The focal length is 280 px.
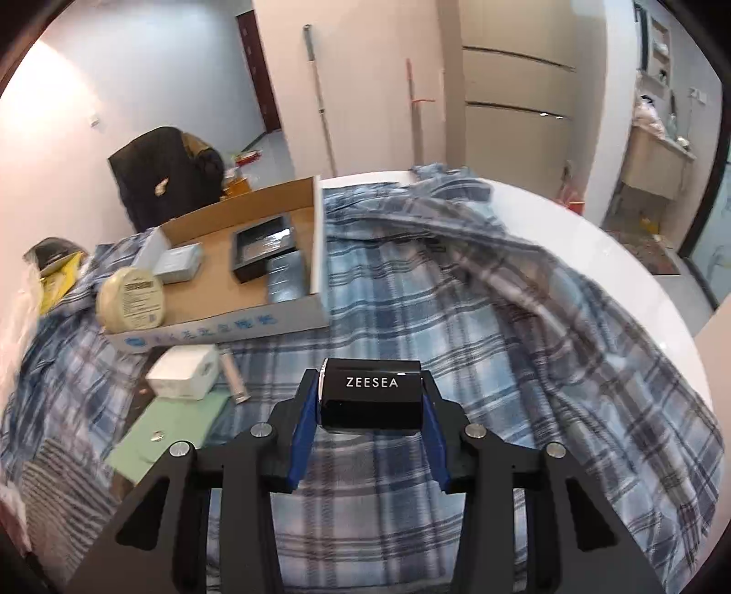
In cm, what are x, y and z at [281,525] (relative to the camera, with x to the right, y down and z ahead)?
(-5.0, 13.1, 12.4)

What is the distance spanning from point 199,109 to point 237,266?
10.279 feet

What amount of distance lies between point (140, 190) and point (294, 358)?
155.0cm

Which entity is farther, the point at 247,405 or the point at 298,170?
the point at 298,170

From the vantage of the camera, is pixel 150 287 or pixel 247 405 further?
pixel 150 287

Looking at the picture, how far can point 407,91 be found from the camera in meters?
1.171

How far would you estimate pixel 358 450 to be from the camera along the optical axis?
152mm

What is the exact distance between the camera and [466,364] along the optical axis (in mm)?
180

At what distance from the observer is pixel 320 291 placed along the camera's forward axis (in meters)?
0.193

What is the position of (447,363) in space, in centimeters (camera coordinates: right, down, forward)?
(5.6, 3.9, 18.1)

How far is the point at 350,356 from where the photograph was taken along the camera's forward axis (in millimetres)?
195

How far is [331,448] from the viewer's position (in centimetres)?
15.5

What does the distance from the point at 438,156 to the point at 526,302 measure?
5.205 ft

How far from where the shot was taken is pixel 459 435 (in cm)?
7.4

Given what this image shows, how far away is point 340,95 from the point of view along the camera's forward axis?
3.985 ft

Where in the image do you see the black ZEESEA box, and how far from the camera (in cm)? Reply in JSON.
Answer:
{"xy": [370, 395], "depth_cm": 10.1}

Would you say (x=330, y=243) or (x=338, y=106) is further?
(x=338, y=106)

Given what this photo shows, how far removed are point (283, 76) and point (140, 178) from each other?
3.110 feet
